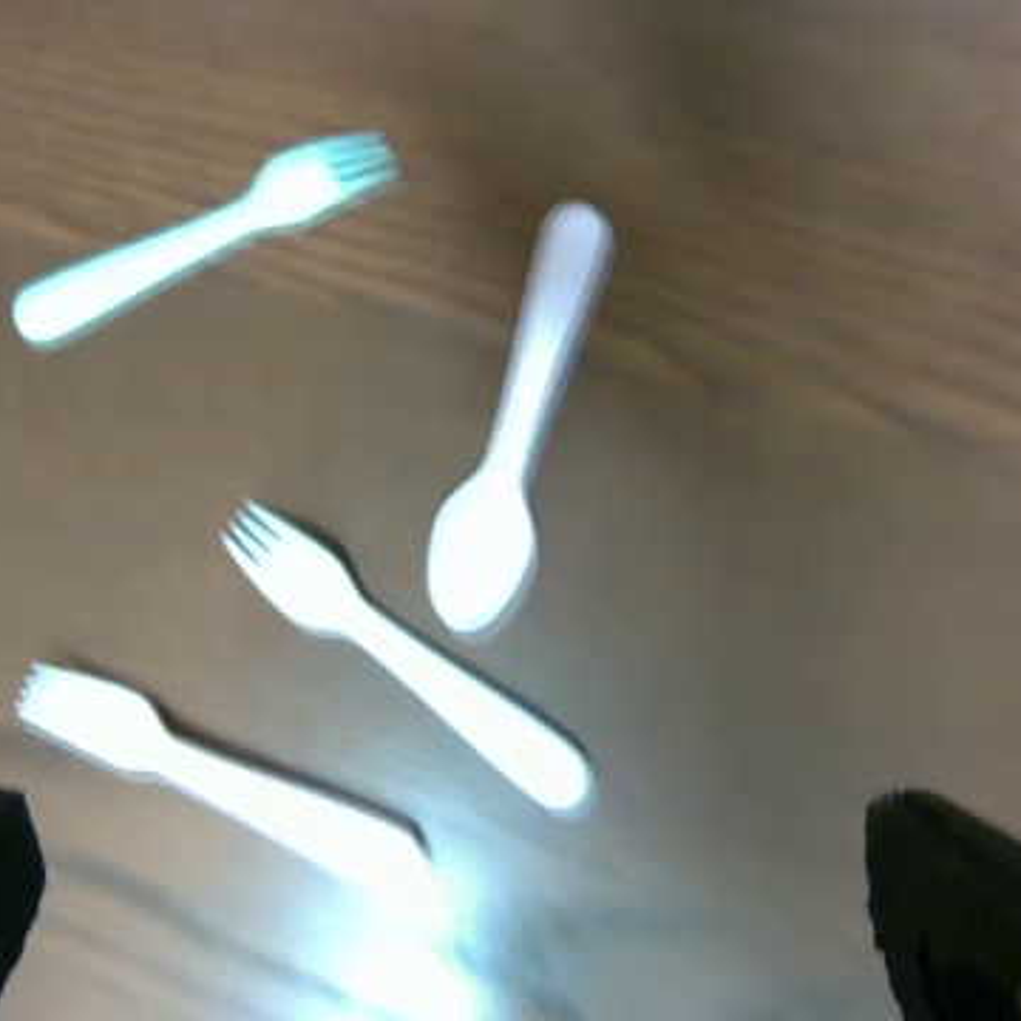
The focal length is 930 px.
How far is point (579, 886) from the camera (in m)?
0.331
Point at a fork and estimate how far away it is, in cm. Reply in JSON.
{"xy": [327, 171], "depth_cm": 35.5}
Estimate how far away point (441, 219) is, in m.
0.352
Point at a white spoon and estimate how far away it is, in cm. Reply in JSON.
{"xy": [483, 537], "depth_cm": 34.0}
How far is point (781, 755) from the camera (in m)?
0.327
